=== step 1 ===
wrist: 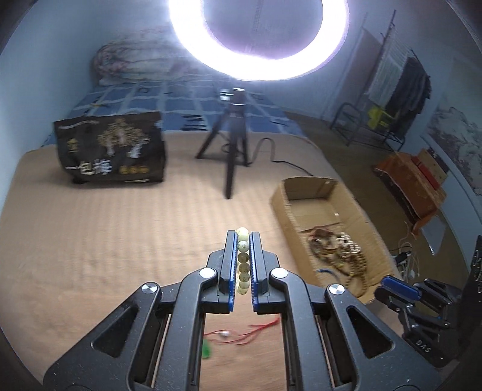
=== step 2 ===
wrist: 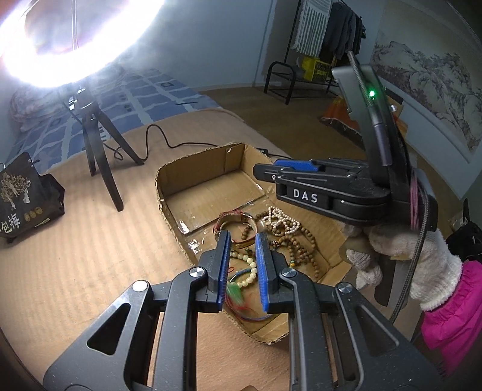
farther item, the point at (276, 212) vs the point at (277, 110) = the point at (277, 110)
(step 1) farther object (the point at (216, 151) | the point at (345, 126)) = the point at (345, 126)
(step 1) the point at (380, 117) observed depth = 61.3in
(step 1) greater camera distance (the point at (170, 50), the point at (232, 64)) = the point at (170, 50)
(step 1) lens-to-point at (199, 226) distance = 11.9in
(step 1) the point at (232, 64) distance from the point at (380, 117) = 85.4in
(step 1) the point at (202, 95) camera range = 30.1in
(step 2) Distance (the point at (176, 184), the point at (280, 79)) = 89.9in
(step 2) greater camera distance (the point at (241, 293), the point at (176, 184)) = the point at (176, 184)
